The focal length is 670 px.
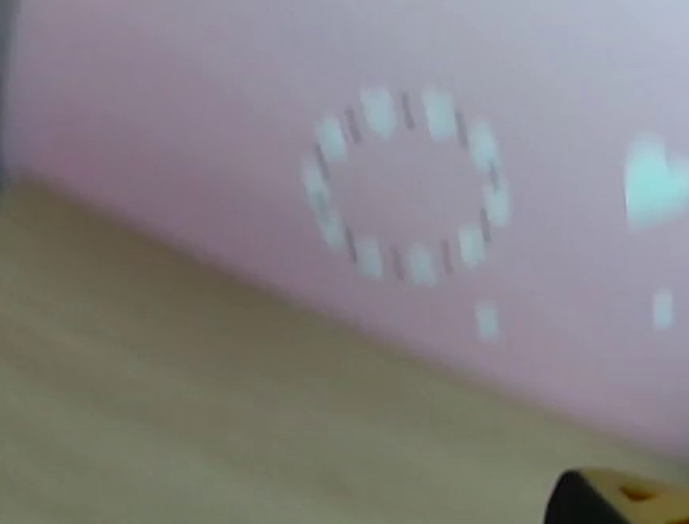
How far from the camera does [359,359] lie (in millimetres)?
609

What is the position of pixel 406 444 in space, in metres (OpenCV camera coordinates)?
(0.057, 0.161, 0.566)

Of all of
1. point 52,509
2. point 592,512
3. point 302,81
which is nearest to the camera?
point 592,512

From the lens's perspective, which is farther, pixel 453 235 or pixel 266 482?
pixel 453 235

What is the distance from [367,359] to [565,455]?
0.236 m

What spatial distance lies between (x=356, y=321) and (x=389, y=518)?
0.651 feet

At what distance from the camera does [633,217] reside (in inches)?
20.21

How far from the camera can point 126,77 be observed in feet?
1.648

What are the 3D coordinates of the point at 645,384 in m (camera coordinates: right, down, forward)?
(0.320, 0.135, 0.632)

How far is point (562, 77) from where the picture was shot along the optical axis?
44.9cm

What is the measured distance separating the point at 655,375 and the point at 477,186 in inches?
11.89

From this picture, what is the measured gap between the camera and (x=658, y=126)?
1.503 ft

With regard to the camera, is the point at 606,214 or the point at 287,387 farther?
the point at 287,387

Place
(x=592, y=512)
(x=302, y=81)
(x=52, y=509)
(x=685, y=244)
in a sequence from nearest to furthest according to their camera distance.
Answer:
1. (x=592, y=512)
2. (x=52, y=509)
3. (x=302, y=81)
4. (x=685, y=244)

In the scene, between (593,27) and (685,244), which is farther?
(685,244)

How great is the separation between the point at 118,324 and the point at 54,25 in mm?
254

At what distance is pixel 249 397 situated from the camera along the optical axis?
0.533 m

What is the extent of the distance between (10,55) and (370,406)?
1.451 feet

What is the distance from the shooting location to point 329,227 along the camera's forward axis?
1.859ft

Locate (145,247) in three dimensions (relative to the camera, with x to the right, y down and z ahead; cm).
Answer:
(-18.1, -1.1, 58.8)

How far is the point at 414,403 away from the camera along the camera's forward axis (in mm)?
599

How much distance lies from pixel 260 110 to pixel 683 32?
33.4cm

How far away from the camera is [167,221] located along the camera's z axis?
59.2 centimetres
